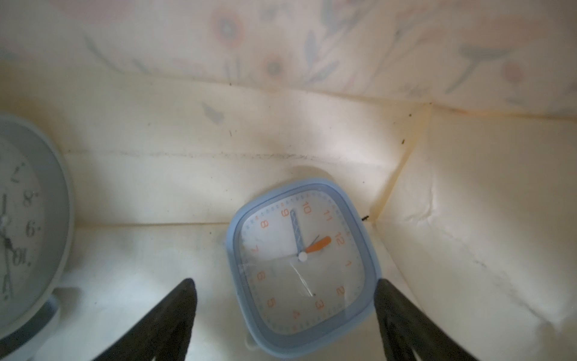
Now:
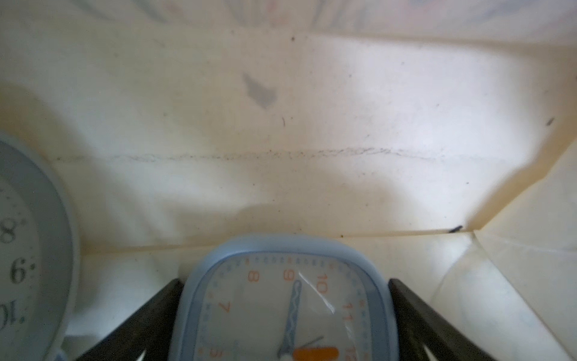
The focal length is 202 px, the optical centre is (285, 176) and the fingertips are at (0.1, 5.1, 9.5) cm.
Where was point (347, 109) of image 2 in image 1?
[272, 127]
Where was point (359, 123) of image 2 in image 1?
[282, 137]
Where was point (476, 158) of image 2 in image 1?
[362, 164]
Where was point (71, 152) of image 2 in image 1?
[79, 147]
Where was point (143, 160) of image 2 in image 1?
[131, 155]
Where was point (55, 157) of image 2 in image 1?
[67, 149]
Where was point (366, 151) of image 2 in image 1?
[290, 157]
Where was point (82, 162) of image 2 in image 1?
[86, 154]
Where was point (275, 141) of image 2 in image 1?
[225, 146]
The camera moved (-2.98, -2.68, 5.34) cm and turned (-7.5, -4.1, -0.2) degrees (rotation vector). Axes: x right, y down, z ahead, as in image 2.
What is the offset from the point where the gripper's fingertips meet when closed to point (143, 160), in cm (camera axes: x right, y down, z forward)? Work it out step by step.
Same point in image 1: (131, 155)
Lens distortion: small
Corrected for the turn = (131, 155) rotated by (7.5, 4.1, 0.2) degrees = (150, 129)
Shift in y = 129 - 160 = -31 px
Pixels from centre = 129 - 176 = -47 px
Depth = (focal length × move down - pixels from centre × move ahead) / shift = (202 × (-2.68) - (-47) × 5.34) / (-31) = (-541.36 - (-250.98)) / (-31) = -290.38 / (-31) = 9.4 cm
Right of the camera = (x - centre x) × depth / focal length = (143 - 285) × 9.4 / 202 = -6.6 cm
Down from the camera = (y - centre y) × depth / focal length = (160 - 176) × 9.4 / 202 = -0.7 cm
Offset = (right, down, depth) - fingertips = (-6.6, -0.7, 9.4) - (0.1, 5.1, 9.5) = (-6.7, -5.8, -0.1) cm
Between the fingers? no
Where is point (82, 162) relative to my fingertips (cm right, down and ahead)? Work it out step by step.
Same point in image 1: (86, 154)
Lens distortion: small
Corrected for the turn = (86, 154) rotated by (7.5, 4.1, 0.2) degrees = (109, 128)
Shift in y = 128 - 162 = -34 px
Pixels from centre = 128 - 176 = -48 px
Depth = (focal length × move down - pixels from centre × move ahead) / shift = (202 × (-2.68) - (-48) × 5.34) / (-34) = (-541.36 - (-256.32)) / (-34) = -285.04 / (-34) = 8.4 cm
Right of the camera = (x - centre x) × depth / focal length = (82 - 285) × 8.4 / 202 = -8.4 cm
Down from the camera = (y - centre y) × depth / focal length = (162 - 176) × 8.4 / 202 = -0.6 cm
Offset = (right, down, depth) - fingertips = (-8.4, -0.6, 8.4) - (0.1, 5.1, 9.5) = (-8.5, -5.7, -1.1) cm
Between the fingers? no
